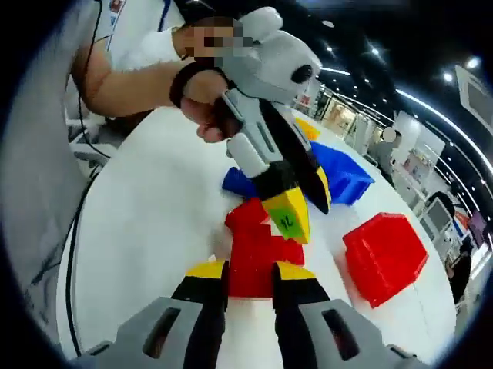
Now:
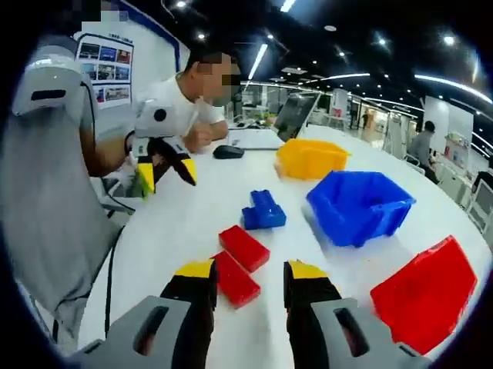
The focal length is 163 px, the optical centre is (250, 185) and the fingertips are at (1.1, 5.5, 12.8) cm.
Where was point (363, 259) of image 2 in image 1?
[331, 216]
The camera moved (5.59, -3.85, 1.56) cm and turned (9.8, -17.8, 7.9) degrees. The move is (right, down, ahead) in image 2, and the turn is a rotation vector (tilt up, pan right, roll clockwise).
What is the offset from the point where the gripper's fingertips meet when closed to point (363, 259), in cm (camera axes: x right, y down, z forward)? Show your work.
Match in image 1: (331, 216)
Lens distortion: too large to triangulate
Estimated depth ≈ 17.3 cm
Right of the camera ≈ 16.3 cm
Down from the camera ≈ 10.6 cm
From the fingertips = (right, down, depth) − fingertips = (16.3, 10.6, 17.3) − (1.1, 5.5, 12.8) = (15.2, 5.1, 4.5) cm
Is that point where the fingertips would close? no
